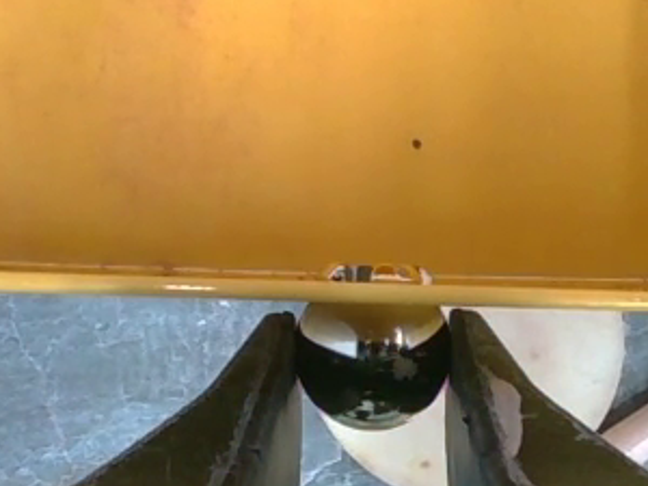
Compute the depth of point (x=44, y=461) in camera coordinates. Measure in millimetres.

275 millimetres, roughly.

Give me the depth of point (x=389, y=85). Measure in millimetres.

Approximately 174 millimetres.

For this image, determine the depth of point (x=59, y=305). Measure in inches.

About 10.9 inches.

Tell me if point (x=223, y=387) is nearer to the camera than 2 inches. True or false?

False

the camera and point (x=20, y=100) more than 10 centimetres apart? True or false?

True

